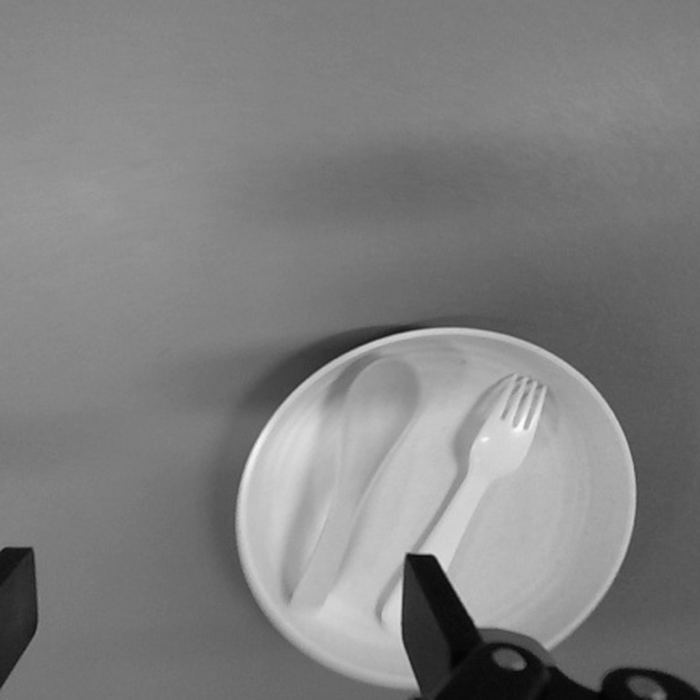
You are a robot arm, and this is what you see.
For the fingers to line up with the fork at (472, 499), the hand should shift 123 millimetres right.
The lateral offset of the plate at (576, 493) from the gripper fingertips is 181 millimetres right.
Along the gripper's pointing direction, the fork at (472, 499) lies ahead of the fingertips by 164 millimetres.
